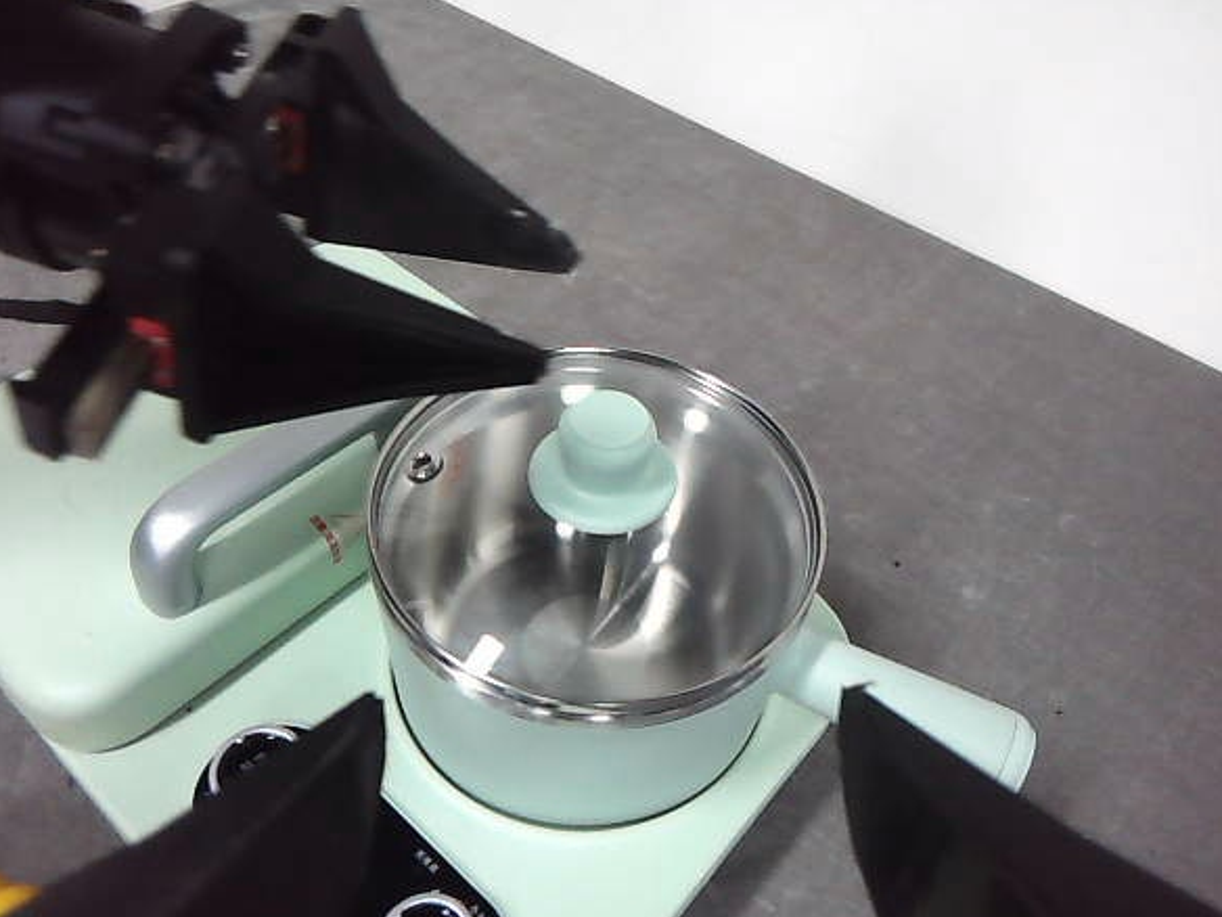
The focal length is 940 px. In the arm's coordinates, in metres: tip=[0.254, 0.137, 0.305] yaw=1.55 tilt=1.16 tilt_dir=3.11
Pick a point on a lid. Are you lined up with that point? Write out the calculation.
Lid: pixel (647, 570)
Spot straight below the gripper: below the image
Offset right in the image ≈ 0.021 m
Offset up in the image ≈ 0.176 m
Image right, in the arm's axes = (cos(yaw), sin(yaw)) = (cos(1.55), sin(1.55)) = (0.021, 1.000)
Image up, in the arm's axes = (-sin(yaw), cos(yaw)) = (-1.000, 0.021)
Move = offset right * image right + offset up * image up = 0.021 * (0.021, 1.000) + 0.176 * (-1.000, 0.021) = (-0.176, 0.025) m
Target = tip + move = (0.254, 0.137) + (-0.176, 0.025) = (0.078, 0.162) m
Length of the move = sqrt((-0.176)^2 + 0.025^2) = 0.178 m
Lined up (within 0.02 m)? 0.178 >= 0.02, so no
